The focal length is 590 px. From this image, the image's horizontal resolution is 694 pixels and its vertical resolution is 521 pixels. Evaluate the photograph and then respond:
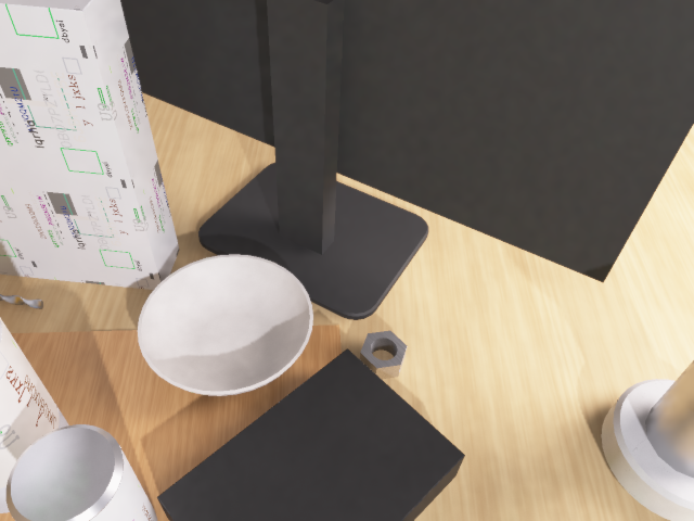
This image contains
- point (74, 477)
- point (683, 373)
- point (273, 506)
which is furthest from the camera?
point (683, 373)

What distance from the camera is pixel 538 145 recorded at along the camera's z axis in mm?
448

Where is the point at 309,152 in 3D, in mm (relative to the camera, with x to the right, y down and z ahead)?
(-34, -99, 542)

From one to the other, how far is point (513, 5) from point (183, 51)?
1.092 ft

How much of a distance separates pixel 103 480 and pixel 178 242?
0.338 metres

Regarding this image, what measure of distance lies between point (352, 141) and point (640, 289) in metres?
0.352

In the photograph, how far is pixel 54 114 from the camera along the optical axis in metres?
0.452

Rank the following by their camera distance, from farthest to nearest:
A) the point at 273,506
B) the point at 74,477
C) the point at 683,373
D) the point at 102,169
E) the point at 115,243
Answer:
the point at 115,243 → the point at 102,169 → the point at 683,373 → the point at 273,506 → the point at 74,477

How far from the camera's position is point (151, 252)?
1.835 ft

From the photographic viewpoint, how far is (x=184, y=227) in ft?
2.183

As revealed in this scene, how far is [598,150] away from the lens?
1.398ft

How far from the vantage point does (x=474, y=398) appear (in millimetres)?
536

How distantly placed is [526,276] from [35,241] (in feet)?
1.635

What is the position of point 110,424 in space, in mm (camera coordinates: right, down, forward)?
(-201, 139, 501)

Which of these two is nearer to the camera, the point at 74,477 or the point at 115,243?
the point at 74,477

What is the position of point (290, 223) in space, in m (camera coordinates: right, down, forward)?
(-0.060, -0.040, 0.626)

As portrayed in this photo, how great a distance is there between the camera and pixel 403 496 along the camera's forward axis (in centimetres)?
42.9

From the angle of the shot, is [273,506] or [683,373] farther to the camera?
[683,373]

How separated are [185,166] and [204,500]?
43.9cm

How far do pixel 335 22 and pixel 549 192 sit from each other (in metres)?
0.214

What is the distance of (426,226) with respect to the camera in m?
0.670

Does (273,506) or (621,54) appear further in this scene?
(273,506)

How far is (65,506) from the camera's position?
1.107 ft
